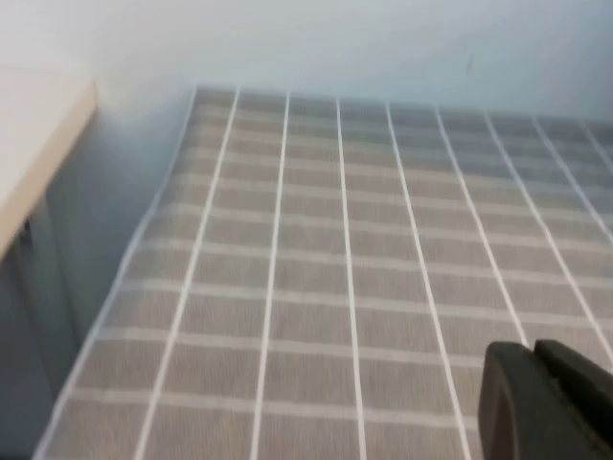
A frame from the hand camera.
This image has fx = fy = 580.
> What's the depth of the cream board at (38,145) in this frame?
48 cm.
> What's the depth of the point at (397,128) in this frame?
57 cm.
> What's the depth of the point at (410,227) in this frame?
44 cm.
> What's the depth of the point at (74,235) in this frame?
72 cm.
